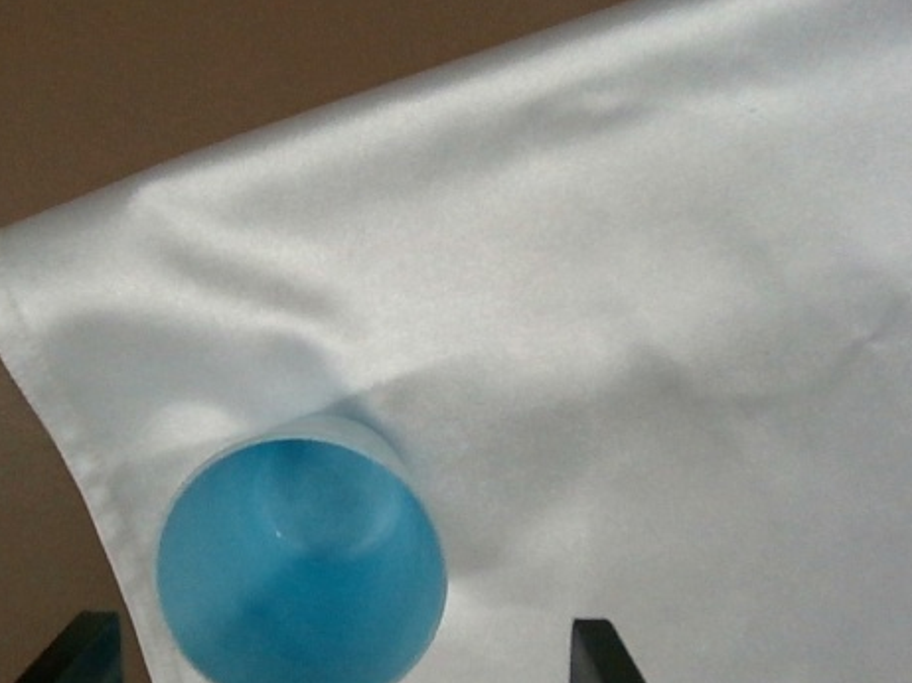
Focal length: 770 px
Is less or more of the white cloth near (x=658, y=271) found on the photo's left half than on its right half?
Answer: less
On which side should I place a label so it sits over the blue cup, left or right?
Answer: left
